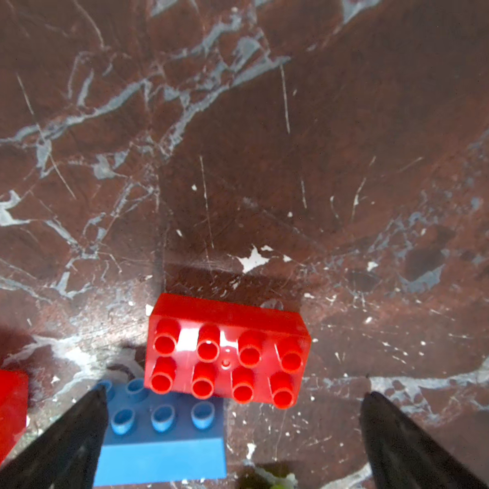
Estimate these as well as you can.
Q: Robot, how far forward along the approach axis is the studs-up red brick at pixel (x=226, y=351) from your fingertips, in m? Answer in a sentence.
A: The studs-up red brick at pixel (x=226, y=351) lies ahead of the gripper tips, along the gripper axis, by 0.018 m.
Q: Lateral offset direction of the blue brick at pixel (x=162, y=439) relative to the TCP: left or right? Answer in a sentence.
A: Relative to the gripper, the blue brick at pixel (x=162, y=439) is on the left.
